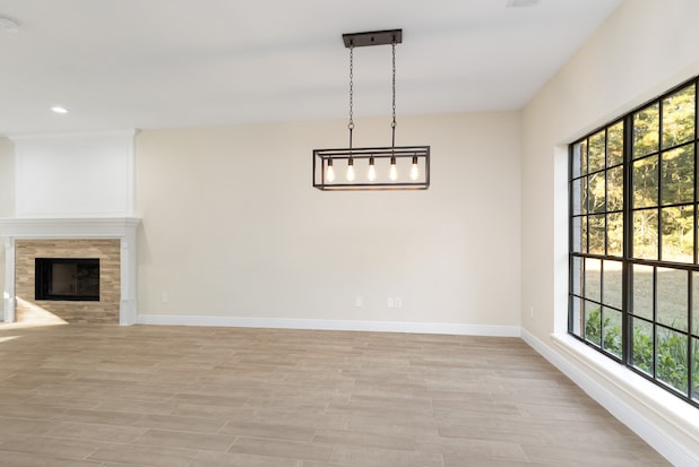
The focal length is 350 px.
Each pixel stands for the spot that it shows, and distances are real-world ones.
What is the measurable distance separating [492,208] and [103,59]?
14.8 feet

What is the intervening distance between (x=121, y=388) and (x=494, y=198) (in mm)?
4527

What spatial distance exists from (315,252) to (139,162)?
3047 mm

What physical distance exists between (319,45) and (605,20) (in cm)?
216

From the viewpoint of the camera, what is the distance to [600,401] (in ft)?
8.71

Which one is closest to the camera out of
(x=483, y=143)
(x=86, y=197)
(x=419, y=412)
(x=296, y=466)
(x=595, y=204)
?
(x=296, y=466)

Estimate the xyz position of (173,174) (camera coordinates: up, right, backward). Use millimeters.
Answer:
(877, -2627, -5240)

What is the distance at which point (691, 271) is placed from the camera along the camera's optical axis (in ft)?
6.49

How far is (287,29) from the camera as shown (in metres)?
2.69

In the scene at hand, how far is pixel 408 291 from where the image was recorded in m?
4.70

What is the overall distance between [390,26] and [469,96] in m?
1.76

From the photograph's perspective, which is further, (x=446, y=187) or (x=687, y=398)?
(x=446, y=187)

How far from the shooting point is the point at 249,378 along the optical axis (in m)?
3.20

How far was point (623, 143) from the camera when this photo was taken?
2.62 meters

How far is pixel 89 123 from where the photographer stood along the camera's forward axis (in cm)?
497

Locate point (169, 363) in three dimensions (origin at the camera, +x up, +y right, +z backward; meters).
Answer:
(-1.33, -1.85, -3.60)

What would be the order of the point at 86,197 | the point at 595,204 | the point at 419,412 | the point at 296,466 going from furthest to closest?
the point at 86,197 > the point at 595,204 > the point at 419,412 > the point at 296,466

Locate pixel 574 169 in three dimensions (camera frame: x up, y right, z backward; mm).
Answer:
(634, 2210, -3427)

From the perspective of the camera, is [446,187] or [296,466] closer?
[296,466]

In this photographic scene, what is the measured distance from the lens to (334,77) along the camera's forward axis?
3.52 meters

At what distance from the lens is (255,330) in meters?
4.83

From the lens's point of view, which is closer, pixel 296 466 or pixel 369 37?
pixel 296 466

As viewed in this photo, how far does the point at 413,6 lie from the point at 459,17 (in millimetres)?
382
